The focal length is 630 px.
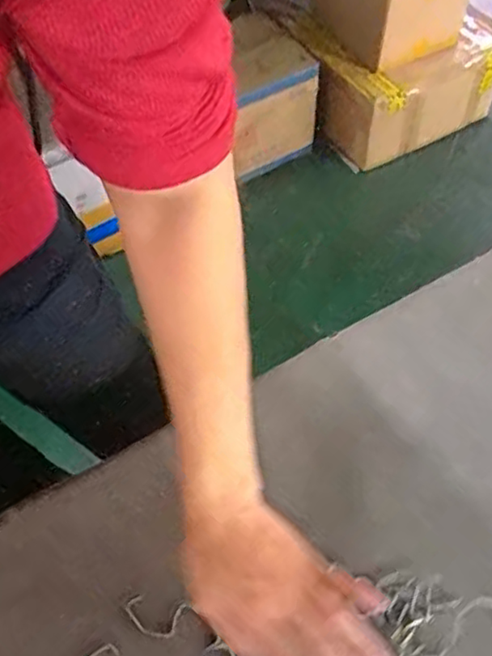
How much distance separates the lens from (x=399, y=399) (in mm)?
539

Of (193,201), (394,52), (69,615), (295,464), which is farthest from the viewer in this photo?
(394,52)

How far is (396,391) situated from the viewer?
0.545m

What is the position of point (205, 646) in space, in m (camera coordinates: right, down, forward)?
(-0.029, 0.224, 0.430)

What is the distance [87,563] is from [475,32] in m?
1.584

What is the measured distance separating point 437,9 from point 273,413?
1.349 metres

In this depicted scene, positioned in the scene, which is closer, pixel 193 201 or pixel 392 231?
pixel 193 201

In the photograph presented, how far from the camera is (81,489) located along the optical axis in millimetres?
496

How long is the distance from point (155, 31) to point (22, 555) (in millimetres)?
388

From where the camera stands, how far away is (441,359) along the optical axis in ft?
1.856

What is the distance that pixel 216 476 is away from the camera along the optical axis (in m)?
0.407

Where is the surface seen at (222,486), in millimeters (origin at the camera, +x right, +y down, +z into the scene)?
(-15, 104, 407)

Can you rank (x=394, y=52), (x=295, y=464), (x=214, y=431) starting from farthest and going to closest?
(x=394, y=52) → (x=295, y=464) → (x=214, y=431)

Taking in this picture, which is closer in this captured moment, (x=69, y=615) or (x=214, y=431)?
(x=214, y=431)

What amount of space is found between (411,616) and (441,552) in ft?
0.176

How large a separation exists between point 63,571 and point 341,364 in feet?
0.933

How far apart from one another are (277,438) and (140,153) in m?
0.292

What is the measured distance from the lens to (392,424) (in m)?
0.524

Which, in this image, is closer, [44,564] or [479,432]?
[44,564]

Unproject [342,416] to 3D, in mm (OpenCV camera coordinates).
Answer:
(82, 75, 526)

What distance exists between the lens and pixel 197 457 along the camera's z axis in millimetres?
408

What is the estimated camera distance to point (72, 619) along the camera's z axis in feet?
1.465

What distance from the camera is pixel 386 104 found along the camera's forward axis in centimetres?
148.1
